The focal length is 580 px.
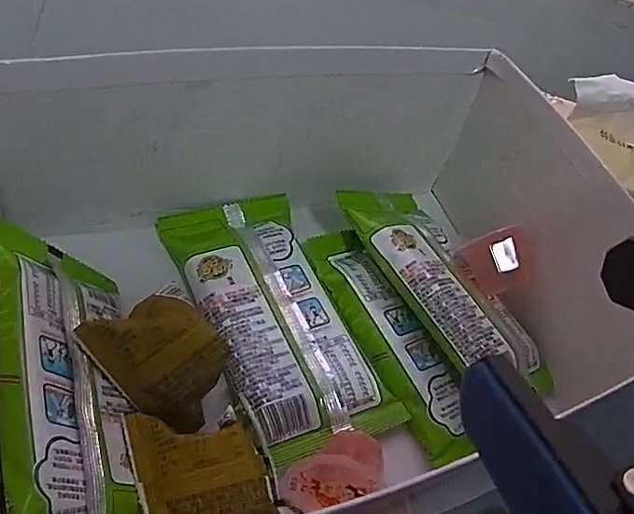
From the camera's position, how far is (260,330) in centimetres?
27.5

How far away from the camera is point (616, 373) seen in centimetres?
26.5

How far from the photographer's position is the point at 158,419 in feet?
0.762

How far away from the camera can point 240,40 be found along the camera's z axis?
0.408 meters

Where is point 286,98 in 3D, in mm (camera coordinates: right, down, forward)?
(-15, -80, 283)

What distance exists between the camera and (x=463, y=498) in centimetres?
24.6

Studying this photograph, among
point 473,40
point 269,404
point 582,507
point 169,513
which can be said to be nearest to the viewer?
point 582,507

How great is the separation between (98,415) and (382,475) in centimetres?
12.4

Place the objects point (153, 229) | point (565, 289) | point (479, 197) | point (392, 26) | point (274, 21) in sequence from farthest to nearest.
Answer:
point (392, 26) → point (274, 21) → point (479, 197) → point (153, 229) → point (565, 289)

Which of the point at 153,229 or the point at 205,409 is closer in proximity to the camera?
the point at 205,409

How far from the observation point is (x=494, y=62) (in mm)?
316

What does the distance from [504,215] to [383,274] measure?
0.276 ft

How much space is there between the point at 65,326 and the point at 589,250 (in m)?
0.254

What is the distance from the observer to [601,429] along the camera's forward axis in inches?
12.09

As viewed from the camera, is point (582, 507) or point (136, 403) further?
point (136, 403)

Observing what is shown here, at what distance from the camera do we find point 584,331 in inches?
11.19

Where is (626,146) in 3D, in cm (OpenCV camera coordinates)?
(22.4, -7.1, 36.2)

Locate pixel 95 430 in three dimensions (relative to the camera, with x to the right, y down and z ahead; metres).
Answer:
(-0.083, 0.069, 0.205)

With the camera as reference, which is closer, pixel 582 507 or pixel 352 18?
pixel 582 507

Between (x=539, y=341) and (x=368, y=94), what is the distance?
17.2 cm

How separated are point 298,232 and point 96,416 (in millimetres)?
167

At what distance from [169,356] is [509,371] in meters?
0.162

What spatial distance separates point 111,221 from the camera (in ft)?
0.995
